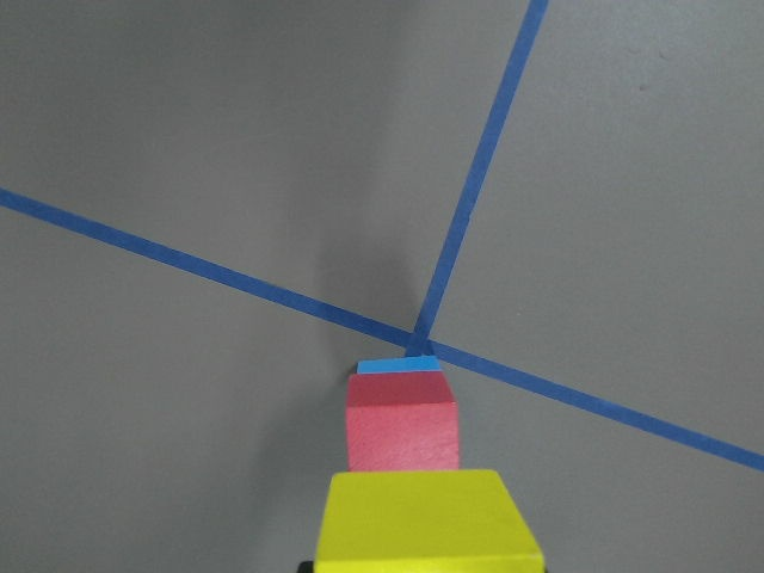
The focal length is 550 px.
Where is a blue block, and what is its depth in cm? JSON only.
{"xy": [412, 363], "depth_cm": 32.2}
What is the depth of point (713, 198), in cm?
32.9
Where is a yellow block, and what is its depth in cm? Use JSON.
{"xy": [390, 522], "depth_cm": 14.5}
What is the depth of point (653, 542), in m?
0.357
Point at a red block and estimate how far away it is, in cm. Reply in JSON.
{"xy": [401, 418], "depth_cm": 24.2}
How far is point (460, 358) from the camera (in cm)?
34.1
